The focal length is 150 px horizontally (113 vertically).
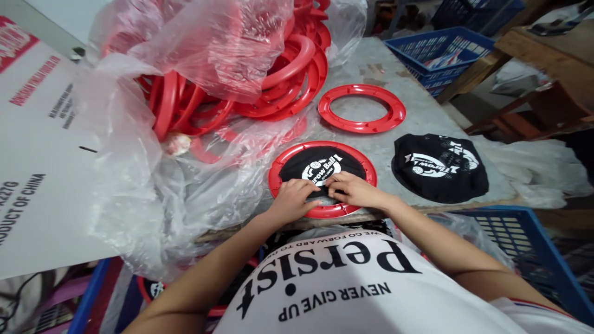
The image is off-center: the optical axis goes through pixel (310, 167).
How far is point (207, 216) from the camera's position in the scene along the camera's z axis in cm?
34.3

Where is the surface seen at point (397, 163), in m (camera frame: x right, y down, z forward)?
(0.256, -0.015, 0.431)

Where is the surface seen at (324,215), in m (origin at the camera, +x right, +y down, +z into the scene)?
(0.034, 0.159, 0.361)

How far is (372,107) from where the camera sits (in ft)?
1.830

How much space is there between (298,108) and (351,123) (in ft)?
0.646

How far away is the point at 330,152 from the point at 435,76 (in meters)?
1.272

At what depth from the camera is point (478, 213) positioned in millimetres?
715

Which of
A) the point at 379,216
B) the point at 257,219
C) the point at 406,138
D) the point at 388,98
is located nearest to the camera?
the point at 257,219

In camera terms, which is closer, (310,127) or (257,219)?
(257,219)

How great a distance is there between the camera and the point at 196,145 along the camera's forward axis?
458 mm

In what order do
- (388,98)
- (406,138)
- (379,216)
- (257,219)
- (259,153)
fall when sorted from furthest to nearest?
(388,98), (406,138), (259,153), (379,216), (257,219)

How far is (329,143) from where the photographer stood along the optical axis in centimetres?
45.6

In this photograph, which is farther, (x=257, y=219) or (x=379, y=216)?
(x=379, y=216)

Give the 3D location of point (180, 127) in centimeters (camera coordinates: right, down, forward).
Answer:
(-44.2, -17.5, 49.7)

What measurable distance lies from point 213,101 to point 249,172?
0.447 metres

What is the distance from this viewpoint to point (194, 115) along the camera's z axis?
542 mm

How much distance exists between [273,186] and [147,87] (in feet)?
2.141

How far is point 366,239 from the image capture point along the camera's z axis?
8.60 inches

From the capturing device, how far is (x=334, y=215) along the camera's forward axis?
1.185ft

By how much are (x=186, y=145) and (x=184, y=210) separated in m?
0.276

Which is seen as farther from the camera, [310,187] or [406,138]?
[406,138]

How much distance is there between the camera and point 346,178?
0.335m

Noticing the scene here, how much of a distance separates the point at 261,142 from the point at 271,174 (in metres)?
0.122
